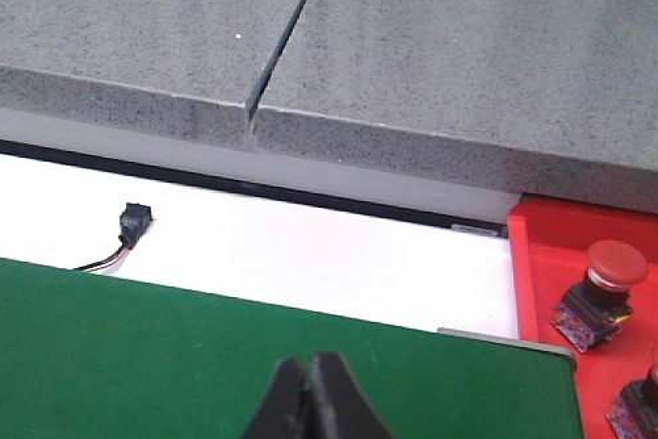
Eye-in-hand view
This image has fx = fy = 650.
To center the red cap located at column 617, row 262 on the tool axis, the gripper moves 7.7 inches to the right and 3.7 inches down.
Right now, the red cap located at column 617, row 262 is 14.0 inches from the gripper tips.
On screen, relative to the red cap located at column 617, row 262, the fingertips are lower.
